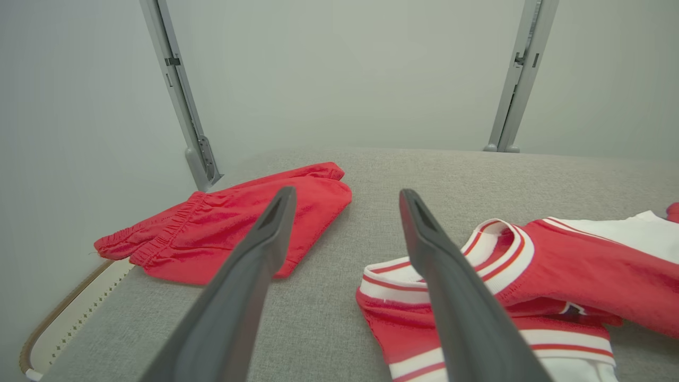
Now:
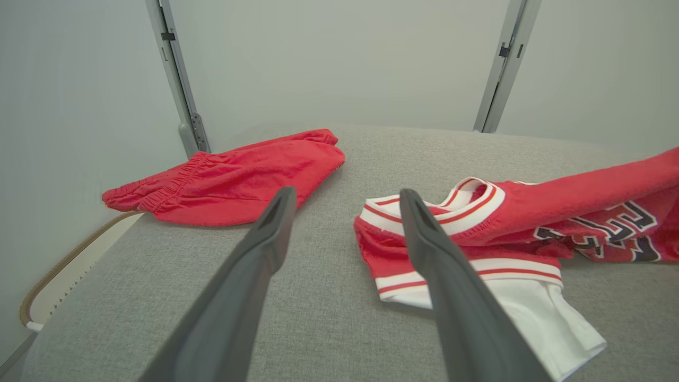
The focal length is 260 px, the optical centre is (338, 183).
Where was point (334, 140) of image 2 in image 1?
[340, 174]
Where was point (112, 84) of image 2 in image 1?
[115, 115]
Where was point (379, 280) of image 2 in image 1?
[393, 366]
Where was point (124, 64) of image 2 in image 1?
[127, 94]
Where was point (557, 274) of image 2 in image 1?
[607, 349]
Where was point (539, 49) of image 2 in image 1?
[556, 57]
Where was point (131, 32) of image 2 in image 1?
[134, 61]
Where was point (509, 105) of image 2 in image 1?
[526, 116]
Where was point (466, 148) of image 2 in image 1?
[486, 175]
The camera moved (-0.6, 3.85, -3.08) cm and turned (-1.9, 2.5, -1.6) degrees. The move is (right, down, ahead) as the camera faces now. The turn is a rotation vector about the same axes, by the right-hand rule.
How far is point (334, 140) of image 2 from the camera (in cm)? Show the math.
Match in image 1: (340, 174)
Lens distortion: small
Corrected for the turn = (340, 174) rotated by (1.9, -2.5, 1.6) degrees = (329, 165)
Shift in y = 165 - 140 = 25 px
Pixels from centre = 165 - 183 = -18 px
Depth = (focal length * move down - pixels from centre * move ahead) / shift = (260 * 3.85 - (-18) * (-3.08)) / 25 = (1001 - 55.44) / 25 = 945.56 / 25 = 37.8 cm
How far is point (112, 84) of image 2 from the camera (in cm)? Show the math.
Match in image 1: (115, 115)
Lens distortion: too large to triangulate
Depth ≈ 55.6 cm
